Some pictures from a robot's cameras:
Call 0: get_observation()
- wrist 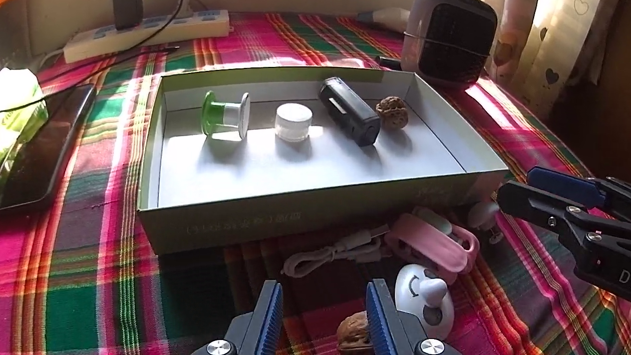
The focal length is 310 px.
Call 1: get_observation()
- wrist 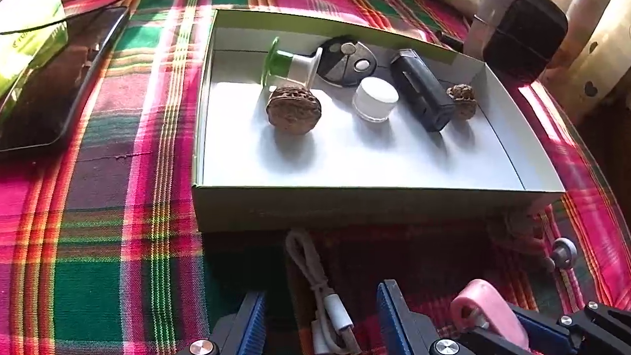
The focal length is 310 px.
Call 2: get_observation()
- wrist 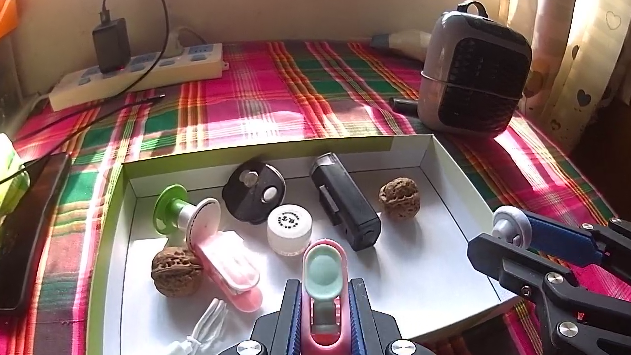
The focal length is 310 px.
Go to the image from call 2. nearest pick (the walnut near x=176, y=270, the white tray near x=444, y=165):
The walnut
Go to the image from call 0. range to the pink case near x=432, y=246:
157 mm
